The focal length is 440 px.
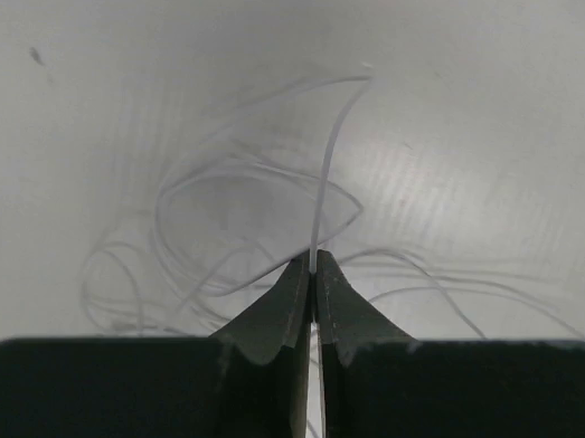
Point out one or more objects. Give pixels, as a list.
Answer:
- hair-thin pale wire (328, 153)

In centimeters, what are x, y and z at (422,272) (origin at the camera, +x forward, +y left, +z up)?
(20.1, -6.0, -2.5)

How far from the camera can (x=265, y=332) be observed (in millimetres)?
81

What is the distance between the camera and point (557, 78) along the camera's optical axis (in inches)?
7.18

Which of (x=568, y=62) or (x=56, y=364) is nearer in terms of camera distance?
(x=56, y=364)

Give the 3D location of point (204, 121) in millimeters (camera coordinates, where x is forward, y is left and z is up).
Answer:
(187, 37, 41)

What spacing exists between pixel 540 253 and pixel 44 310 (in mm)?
231

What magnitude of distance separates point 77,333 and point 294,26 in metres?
0.168

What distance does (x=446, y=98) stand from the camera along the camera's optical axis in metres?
0.185

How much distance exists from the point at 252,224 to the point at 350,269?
0.049 metres

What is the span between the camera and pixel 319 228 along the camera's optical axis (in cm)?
19.7

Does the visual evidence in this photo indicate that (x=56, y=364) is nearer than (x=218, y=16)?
Yes

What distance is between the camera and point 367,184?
193 mm

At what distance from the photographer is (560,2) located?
6.93 inches

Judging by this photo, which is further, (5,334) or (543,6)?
(5,334)

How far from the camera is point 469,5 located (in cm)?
17.7

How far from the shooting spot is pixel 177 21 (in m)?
0.179

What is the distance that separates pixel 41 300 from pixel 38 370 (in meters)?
0.196
